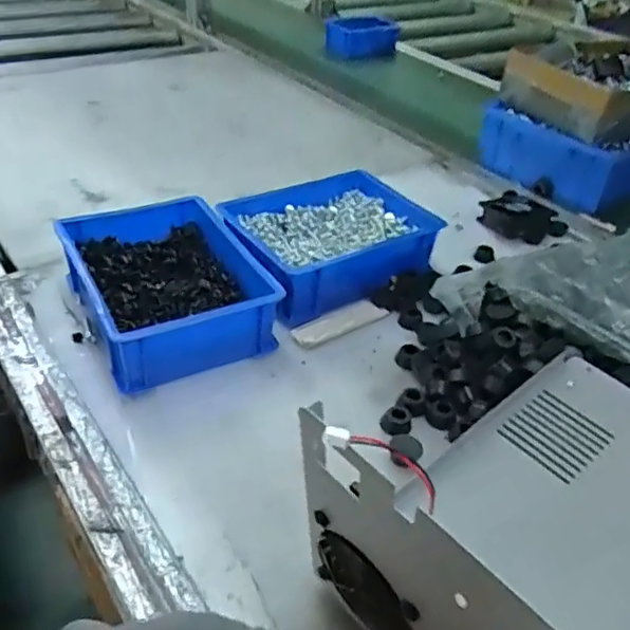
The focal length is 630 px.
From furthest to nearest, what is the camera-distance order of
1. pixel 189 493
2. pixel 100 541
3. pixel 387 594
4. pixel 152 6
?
pixel 152 6 > pixel 189 493 > pixel 100 541 > pixel 387 594

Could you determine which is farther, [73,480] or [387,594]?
[73,480]

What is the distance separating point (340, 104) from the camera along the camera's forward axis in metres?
1.08

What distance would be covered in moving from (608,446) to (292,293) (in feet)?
0.93

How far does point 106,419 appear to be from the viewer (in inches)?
19.01

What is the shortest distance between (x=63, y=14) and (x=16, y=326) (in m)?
1.26

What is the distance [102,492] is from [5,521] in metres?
1.02

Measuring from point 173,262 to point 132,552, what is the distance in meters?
0.30

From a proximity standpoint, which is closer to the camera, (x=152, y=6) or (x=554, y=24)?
(x=152, y=6)

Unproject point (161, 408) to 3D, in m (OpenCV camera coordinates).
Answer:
(-0.124, 0.075, 0.510)

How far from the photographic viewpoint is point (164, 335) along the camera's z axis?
1.609 feet

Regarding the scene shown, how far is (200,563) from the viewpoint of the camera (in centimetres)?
40.1

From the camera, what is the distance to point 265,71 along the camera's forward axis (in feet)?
4.04

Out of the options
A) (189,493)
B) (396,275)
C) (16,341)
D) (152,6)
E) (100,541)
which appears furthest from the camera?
(152,6)

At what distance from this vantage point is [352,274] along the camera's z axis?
605 mm

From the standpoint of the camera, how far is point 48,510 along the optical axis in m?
1.30

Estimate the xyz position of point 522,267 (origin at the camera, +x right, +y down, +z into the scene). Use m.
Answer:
(0.195, -0.044, 0.595)

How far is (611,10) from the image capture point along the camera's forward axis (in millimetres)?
2017

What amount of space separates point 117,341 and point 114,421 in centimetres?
6.2

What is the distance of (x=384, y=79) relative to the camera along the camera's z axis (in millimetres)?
1411

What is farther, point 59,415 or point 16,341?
point 16,341

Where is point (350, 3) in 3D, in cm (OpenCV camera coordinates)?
(10.3, -90.1, 183.5)

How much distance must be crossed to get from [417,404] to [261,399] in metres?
0.13
